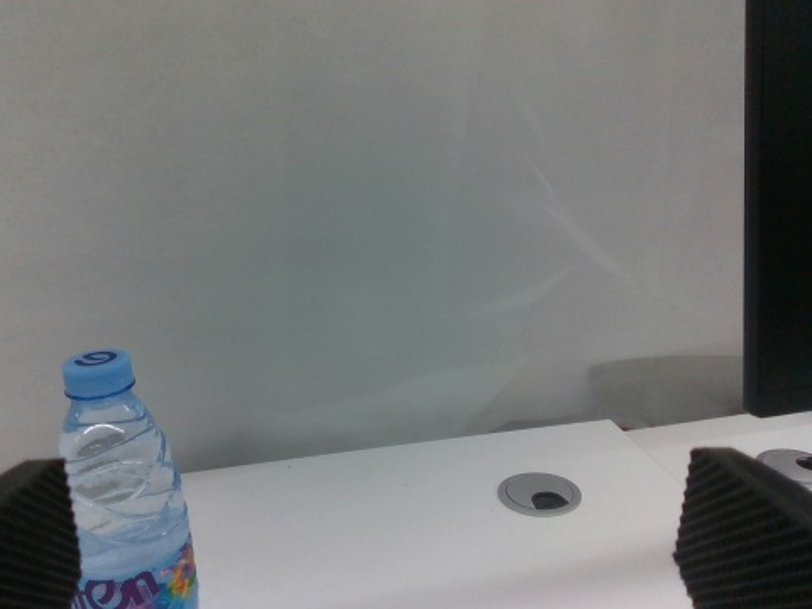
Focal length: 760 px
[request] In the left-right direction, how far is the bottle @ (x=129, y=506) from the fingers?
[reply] Left by 11 cm
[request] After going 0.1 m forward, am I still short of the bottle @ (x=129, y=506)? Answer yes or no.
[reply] Yes
